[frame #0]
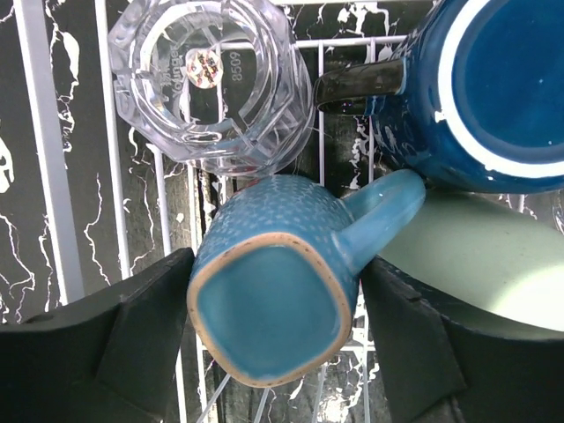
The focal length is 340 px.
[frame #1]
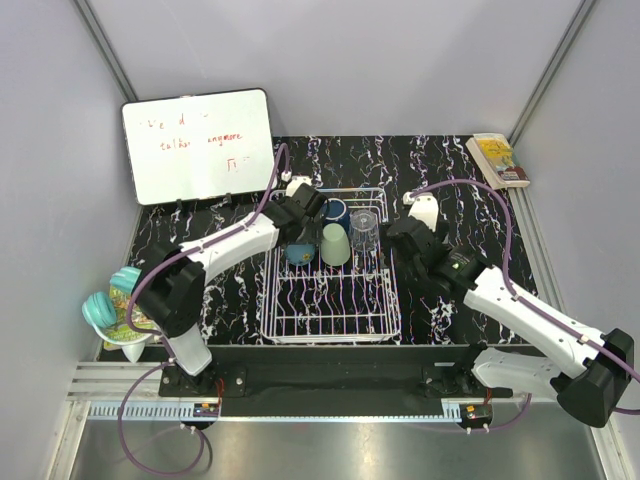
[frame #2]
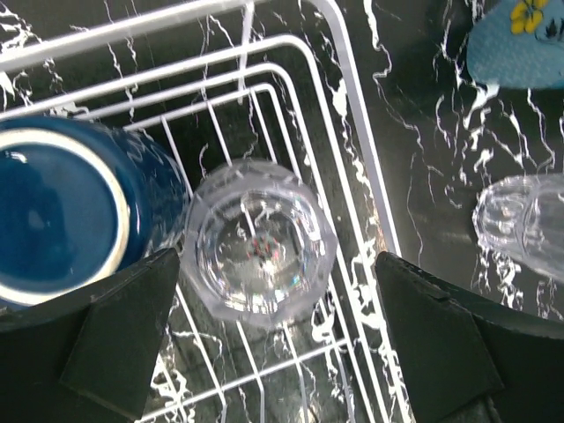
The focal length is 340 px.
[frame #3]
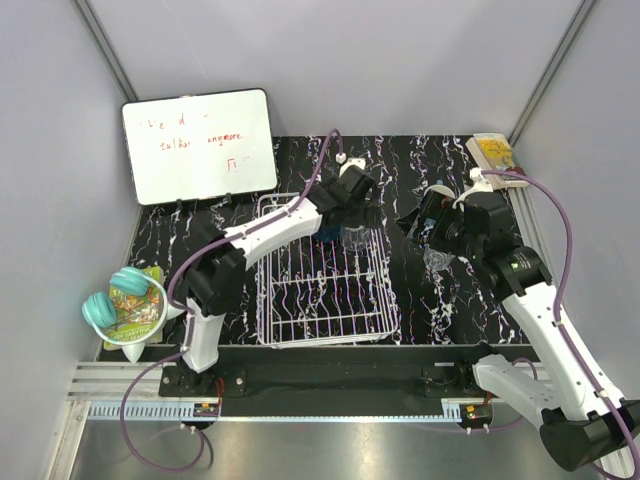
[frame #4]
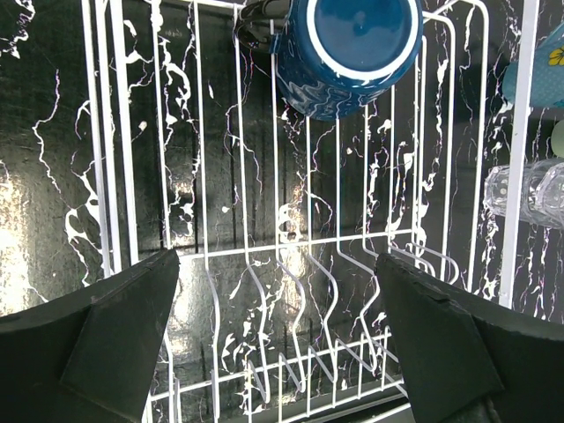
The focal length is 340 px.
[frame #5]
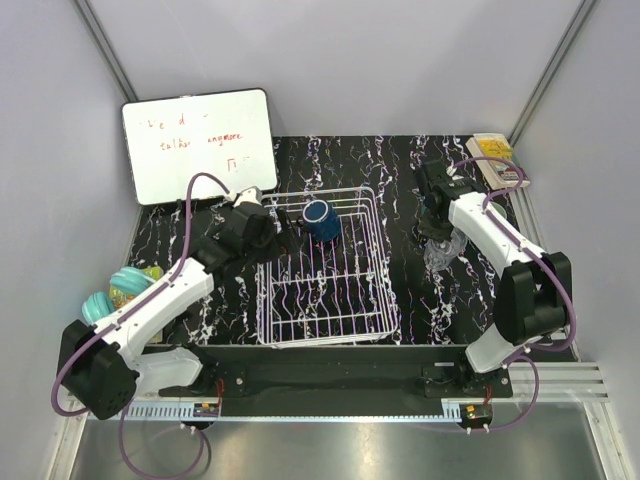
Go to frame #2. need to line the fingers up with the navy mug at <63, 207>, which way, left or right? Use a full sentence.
To bring the tool in line with the navy mug at <63, 207>, nudge it left.
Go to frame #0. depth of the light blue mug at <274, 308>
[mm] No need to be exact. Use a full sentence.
Along the camera's viewing axis, the light blue mug at <274, 308> is 110 millimetres out.
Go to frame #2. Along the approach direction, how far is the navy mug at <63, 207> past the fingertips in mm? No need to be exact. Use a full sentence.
Counting only the direction the gripper points, the navy mug at <63, 207> is ahead of the jaw tips by 9 millimetres.
